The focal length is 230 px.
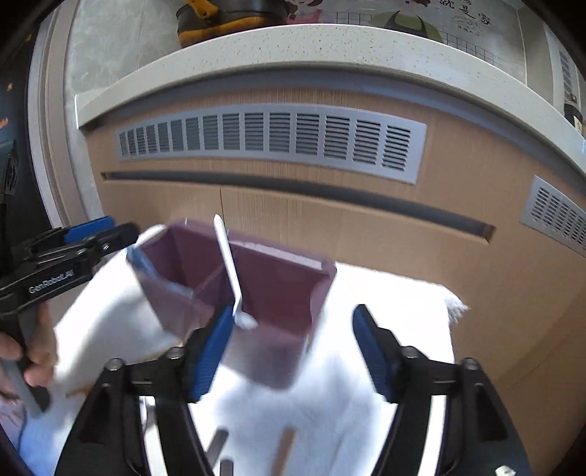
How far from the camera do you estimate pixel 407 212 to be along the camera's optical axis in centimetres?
28.2

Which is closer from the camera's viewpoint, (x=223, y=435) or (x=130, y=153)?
(x=223, y=435)

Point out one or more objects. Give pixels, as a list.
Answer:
- pale counter (293, 48)

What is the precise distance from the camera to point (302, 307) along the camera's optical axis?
21.1 centimetres

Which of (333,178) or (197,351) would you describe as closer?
(197,351)

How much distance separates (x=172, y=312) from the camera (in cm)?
18.2

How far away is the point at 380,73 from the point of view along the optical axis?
18.1cm

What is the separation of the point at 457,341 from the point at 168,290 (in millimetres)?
535

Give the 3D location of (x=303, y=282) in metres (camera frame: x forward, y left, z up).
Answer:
(0.194, -0.010, -0.029)

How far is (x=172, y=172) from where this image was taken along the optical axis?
1.207ft

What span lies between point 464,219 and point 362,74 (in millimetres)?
237

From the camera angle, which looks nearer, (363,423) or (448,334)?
(363,423)

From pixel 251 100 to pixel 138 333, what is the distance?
33.7 cm

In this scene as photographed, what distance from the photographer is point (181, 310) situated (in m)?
0.167

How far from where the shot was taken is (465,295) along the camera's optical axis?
0.304 m

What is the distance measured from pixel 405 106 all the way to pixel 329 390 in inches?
12.67

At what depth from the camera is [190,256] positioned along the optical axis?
9.47 inches

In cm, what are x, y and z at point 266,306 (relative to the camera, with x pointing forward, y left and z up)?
(23.3, 2.7, -6.2)
